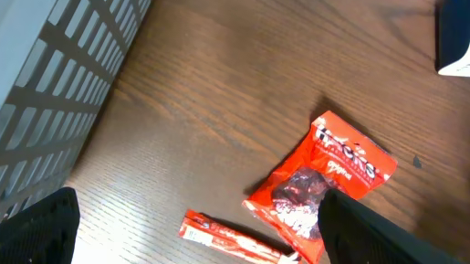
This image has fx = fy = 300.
the depth move for the red snack bag at (337, 160) to reach the grey plastic basket at (18, 46), relative to the camera, is closer
From the jaws, the red snack bag at (337, 160) is off to the right as seen in the photo.
to get centred horizontally in the frame, the grey plastic basket at (18, 46) needs to go right.
the on-screen vertical direction for getting the grey plastic basket at (18, 46) to the red snack bag at (337, 160) is down
